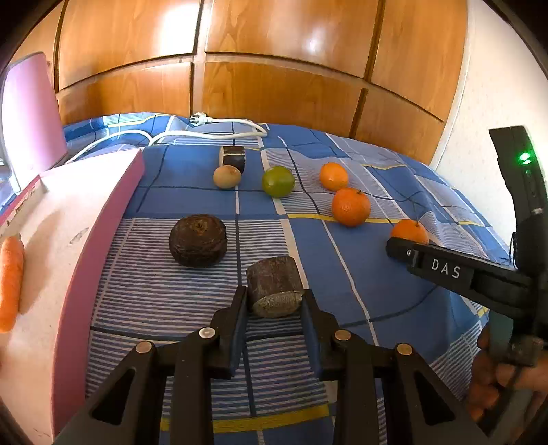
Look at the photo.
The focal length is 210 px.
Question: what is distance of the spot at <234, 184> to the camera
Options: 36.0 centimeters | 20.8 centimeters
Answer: 20.8 centimeters

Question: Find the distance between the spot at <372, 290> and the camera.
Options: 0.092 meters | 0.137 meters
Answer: 0.137 meters

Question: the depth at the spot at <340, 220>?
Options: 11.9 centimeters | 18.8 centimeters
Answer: 18.8 centimeters

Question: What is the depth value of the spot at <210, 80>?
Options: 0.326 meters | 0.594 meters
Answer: 0.326 meters

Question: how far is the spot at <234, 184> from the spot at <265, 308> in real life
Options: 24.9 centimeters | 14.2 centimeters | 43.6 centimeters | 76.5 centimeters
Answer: 14.2 centimeters

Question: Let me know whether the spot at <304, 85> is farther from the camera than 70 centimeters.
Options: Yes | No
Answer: No

